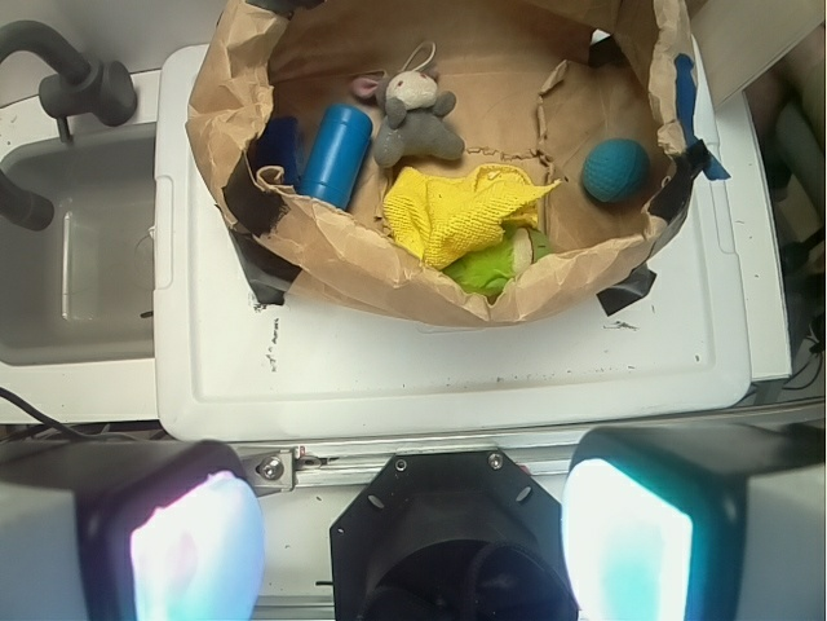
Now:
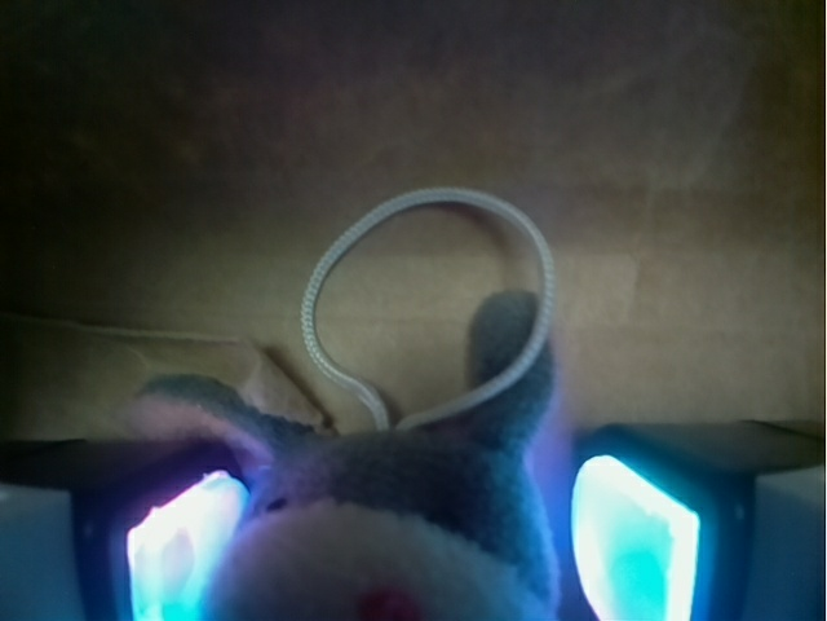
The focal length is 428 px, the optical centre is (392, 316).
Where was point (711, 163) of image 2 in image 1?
[474, 37]
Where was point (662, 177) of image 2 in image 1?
[465, 41]
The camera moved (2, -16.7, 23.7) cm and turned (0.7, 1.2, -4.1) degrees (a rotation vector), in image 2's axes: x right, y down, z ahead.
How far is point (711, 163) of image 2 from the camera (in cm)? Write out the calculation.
In image 1: (474, 37)
Lens distortion: too large to triangulate
Depth ≈ 5.8 cm
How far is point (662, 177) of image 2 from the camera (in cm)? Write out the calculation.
In image 1: (465, 41)
Lens distortion: too large to triangulate
Depth ≈ 6.0 cm
